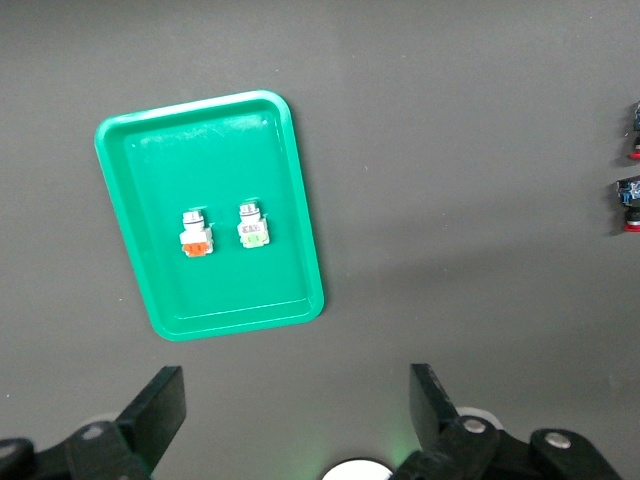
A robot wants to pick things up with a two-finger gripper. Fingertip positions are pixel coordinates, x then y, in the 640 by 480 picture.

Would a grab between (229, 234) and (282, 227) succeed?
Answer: Yes

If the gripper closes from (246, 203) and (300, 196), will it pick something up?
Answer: No

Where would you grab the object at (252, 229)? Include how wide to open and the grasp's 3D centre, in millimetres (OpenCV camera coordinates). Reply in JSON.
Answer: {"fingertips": [[234, 225], [274, 220]], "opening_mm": 59, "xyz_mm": [-99, -31, 561]}

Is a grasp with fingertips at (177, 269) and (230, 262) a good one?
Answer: No

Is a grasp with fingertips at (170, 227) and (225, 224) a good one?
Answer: Yes

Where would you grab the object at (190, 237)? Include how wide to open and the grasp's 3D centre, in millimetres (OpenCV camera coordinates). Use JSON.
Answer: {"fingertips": [[178, 232], [218, 229]], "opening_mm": 60, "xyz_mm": [-182, -19, 565]}

